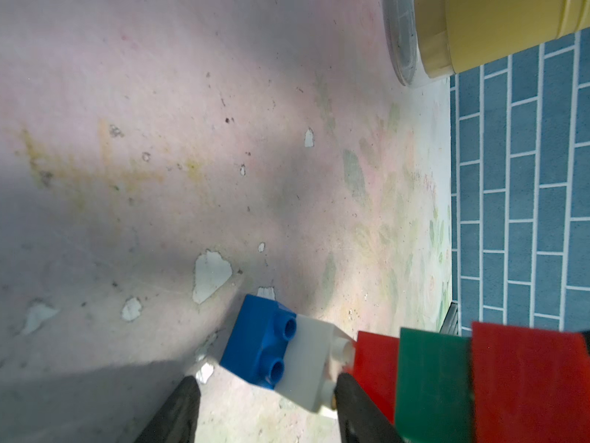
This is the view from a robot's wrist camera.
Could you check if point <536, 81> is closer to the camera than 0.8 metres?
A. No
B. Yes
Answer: B.
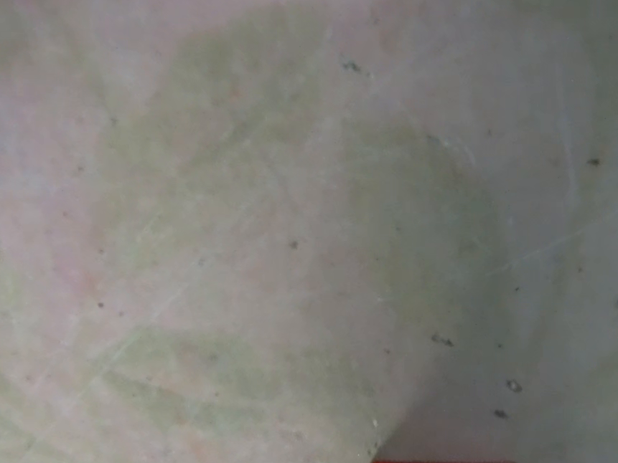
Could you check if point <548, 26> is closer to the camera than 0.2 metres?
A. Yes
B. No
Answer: A.
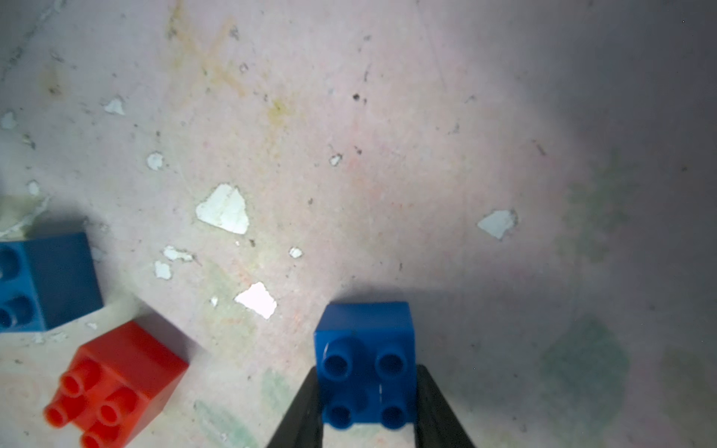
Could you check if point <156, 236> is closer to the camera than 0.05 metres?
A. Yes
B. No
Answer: B.
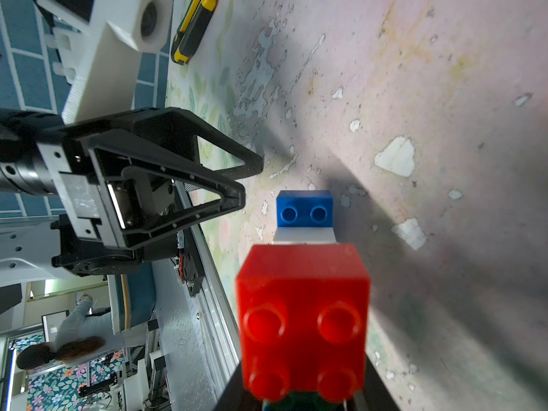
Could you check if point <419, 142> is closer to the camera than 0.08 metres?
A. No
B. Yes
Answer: A.
